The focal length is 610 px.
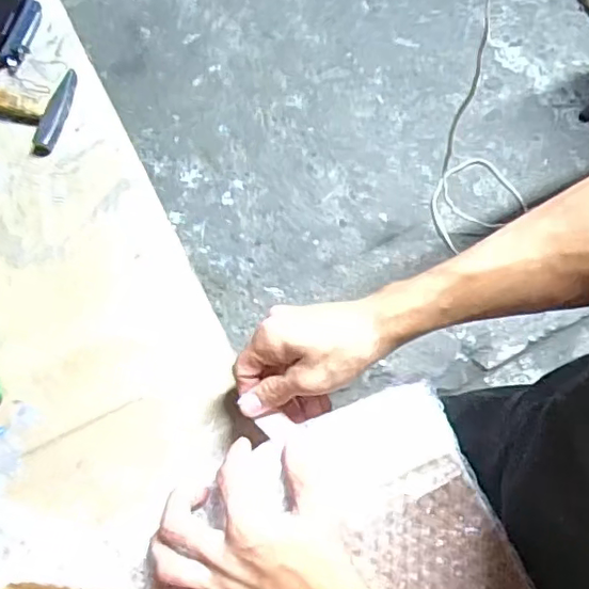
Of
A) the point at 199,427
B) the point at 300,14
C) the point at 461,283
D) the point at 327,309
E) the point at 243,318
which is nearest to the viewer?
the point at 461,283

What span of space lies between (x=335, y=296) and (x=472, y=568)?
0.926 metres

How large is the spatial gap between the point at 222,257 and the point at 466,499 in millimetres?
997

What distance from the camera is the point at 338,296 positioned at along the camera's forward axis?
1331 millimetres

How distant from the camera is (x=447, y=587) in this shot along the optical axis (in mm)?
412

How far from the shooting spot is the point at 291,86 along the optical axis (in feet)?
4.960

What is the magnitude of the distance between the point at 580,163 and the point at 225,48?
923 mm

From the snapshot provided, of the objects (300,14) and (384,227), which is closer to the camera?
(384,227)

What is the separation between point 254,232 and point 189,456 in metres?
0.973

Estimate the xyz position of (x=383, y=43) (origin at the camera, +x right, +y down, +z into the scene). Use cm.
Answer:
(22.9, -64.5, 156.6)

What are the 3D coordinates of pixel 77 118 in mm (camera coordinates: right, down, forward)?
(-199, -161, 561)

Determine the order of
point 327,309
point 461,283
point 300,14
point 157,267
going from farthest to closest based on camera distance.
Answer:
point 300,14, point 157,267, point 327,309, point 461,283

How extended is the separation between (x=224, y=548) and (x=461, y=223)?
3.766 feet

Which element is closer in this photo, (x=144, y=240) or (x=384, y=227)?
(x=144, y=240)

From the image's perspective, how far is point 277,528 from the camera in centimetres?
38.0

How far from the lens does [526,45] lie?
5.237 feet

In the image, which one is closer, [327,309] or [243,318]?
[327,309]

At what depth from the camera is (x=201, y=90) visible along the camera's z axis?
4.842ft

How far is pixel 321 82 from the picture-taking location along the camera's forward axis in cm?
152.2

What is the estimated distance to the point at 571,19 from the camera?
1.641m

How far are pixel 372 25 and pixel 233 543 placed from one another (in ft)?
4.878

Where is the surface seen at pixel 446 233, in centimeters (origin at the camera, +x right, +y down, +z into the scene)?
(34.7, -14.0, 139.4)

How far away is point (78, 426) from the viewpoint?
1.561 feet
